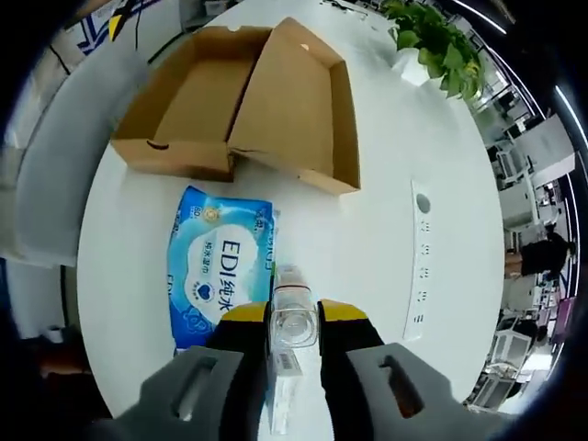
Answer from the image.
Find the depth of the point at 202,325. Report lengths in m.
approximately 0.166 m
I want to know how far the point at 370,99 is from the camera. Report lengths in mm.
approximately 342 mm
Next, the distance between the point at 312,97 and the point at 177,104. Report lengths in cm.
approximately 22.9 cm
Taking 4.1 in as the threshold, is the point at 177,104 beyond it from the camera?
yes
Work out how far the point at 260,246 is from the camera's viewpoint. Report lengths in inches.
approximately 7.7 in
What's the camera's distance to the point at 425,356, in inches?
approximately 9.5 in
